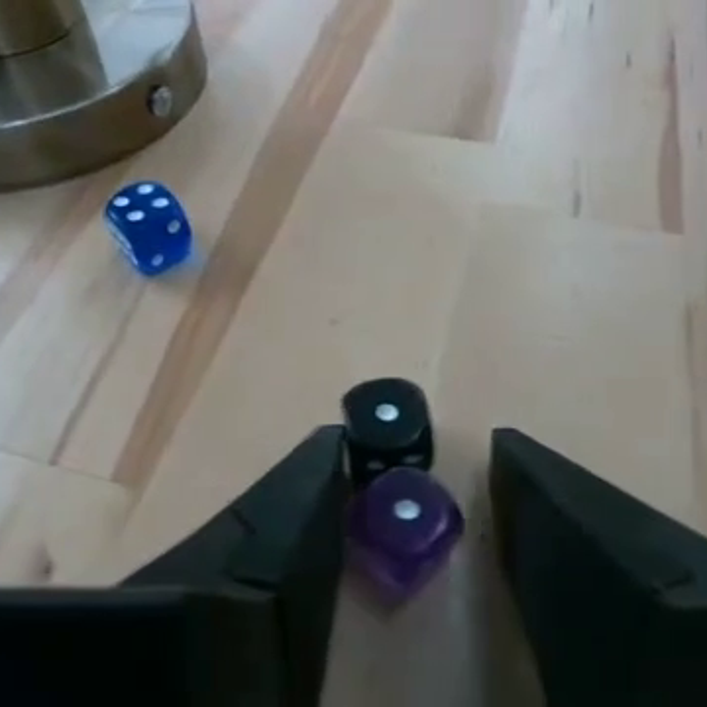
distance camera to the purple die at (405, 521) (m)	0.089
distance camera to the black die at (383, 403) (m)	0.102
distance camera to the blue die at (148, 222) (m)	0.126
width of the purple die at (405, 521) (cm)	1.7
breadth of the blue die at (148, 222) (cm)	1.4
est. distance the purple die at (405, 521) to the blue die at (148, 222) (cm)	7.9
